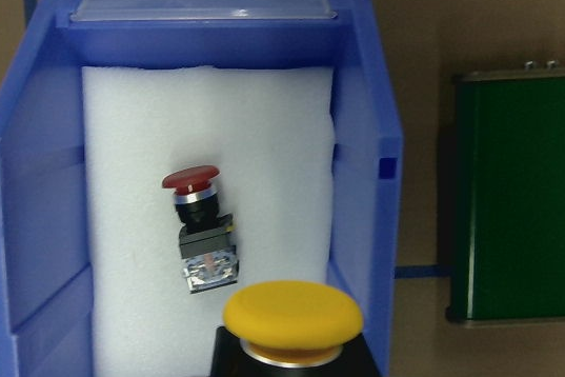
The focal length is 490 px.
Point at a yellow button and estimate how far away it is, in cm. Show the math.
Location: (298, 315)
Edges: (223, 315), (361, 315)
Size in pixels = 361 − 223 = 138 px
Real size ≈ 4.1 cm
Depth = focal length × real size ÷ size in pixels = 490 × 4.1 ÷ 138 = 14.6 cm
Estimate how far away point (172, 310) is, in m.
0.353
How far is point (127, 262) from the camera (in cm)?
34.8
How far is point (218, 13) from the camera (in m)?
0.291
